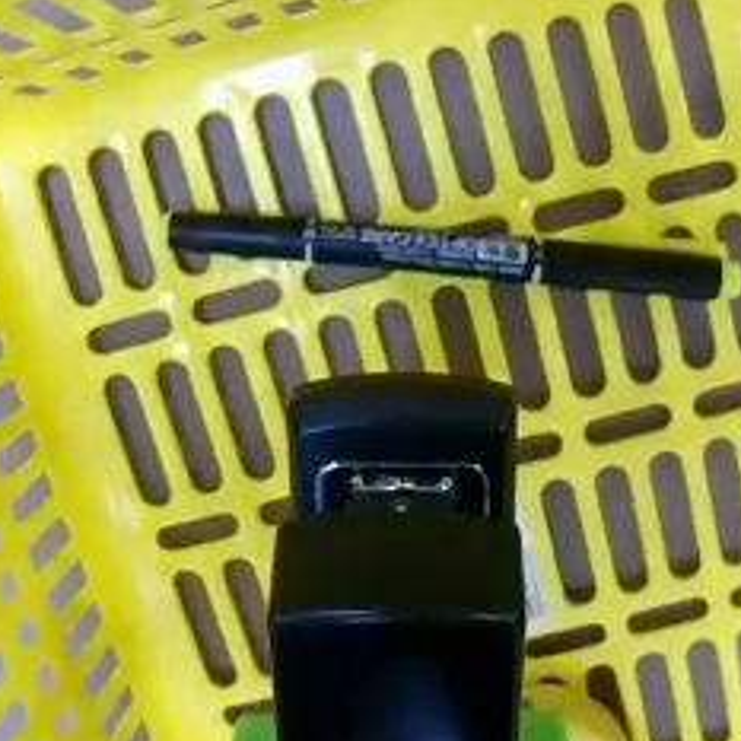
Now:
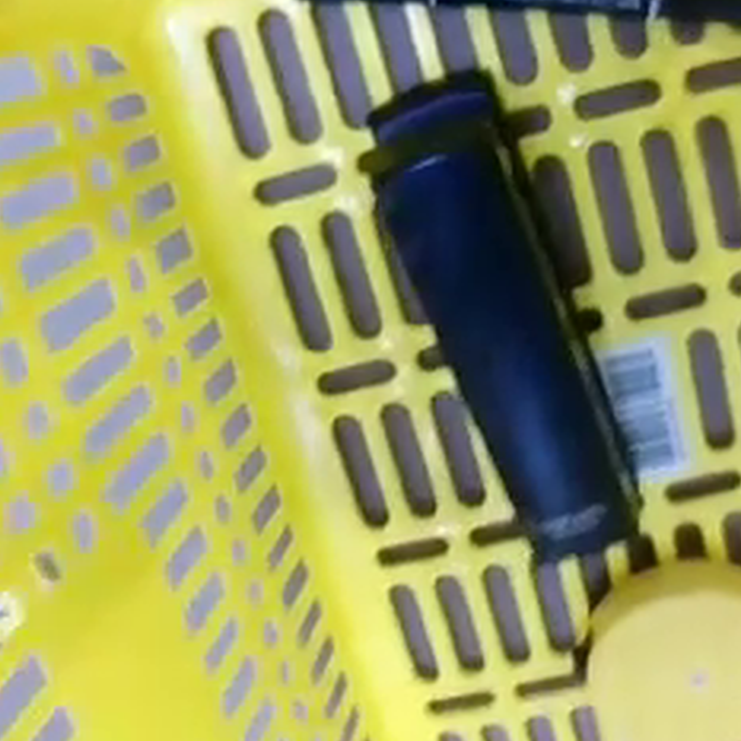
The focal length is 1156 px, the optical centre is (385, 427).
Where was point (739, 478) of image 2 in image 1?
[602, 632]
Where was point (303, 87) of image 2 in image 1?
[136, 229]
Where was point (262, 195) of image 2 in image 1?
[95, 343]
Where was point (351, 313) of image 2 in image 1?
[190, 466]
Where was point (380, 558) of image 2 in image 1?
[228, 717]
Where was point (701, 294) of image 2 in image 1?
[556, 443]
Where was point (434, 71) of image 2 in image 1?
[271, 209]
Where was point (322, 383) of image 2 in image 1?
[162, 537]
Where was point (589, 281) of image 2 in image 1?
hidden
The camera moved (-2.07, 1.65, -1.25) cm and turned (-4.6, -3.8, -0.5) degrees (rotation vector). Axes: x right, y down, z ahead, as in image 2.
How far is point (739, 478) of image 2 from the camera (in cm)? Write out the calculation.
Same point in image 1: (602, 632)
Lens distortion: too large to triangulate
Estimated depth ≈ 30.4 cm
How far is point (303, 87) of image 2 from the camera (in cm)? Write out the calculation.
Same point in image 1: (136, 229)
Lens distortion: too large to triangulate
Estimated depth ≈ 27.9 cm
